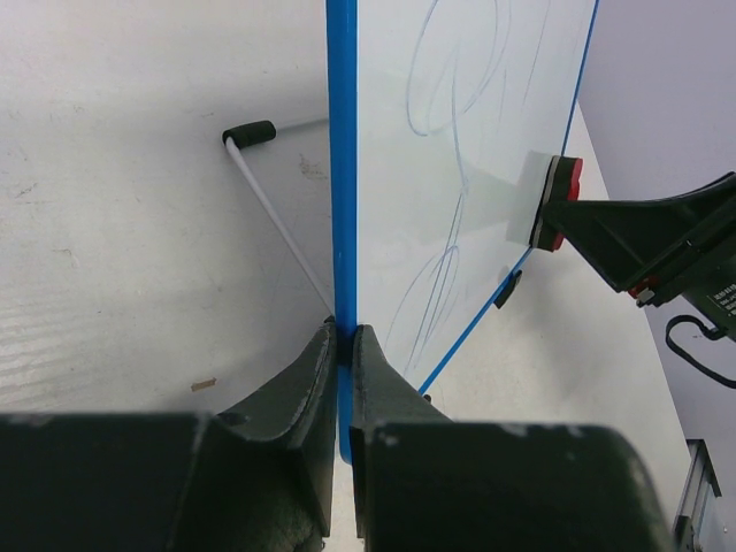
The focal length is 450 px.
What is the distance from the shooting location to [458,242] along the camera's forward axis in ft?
0.68

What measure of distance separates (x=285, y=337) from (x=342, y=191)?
0.11 meters

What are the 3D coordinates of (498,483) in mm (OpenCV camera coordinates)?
(9, 14, 32)

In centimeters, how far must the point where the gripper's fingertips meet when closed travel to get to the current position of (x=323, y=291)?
9.2

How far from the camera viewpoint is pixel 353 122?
0.369 ft

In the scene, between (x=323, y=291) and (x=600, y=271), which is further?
(x=600, y=271)

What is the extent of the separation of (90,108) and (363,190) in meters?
0.13

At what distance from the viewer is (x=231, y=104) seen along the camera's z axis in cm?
22.7

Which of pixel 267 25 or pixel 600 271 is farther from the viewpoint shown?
pixel 600 271

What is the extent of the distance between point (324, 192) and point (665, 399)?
0.66 metres

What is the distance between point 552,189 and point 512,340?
0.411 feet

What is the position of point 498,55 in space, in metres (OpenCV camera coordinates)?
(0.055, -0.093, 0.185)

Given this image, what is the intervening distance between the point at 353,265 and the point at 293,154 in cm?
13.7

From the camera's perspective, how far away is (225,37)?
0.23m

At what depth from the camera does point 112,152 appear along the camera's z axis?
0.586 feet

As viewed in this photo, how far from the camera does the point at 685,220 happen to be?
27.8cm

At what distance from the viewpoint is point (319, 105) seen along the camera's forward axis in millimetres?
273

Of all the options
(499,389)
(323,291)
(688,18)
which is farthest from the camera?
(688,18)

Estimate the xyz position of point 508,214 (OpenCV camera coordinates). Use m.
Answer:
(0.089, -0.041, 0.279)

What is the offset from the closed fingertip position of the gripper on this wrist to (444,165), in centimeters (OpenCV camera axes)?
(3.4, -6.0, 1.9)

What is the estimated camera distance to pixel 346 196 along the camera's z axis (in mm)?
120

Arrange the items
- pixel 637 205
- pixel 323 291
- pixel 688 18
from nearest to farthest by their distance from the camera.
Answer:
pixel 323 291, pixel 637 205, pixel 688 18

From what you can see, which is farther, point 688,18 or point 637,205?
point 688,18

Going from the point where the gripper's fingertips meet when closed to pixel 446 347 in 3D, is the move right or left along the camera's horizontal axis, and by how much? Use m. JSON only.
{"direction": "right", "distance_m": 0.049}

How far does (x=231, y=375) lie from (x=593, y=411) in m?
0.41

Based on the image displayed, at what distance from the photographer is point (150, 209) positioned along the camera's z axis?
18.4 cm

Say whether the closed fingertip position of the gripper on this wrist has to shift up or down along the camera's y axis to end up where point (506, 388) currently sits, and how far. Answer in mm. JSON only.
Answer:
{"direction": "down", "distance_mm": 66}
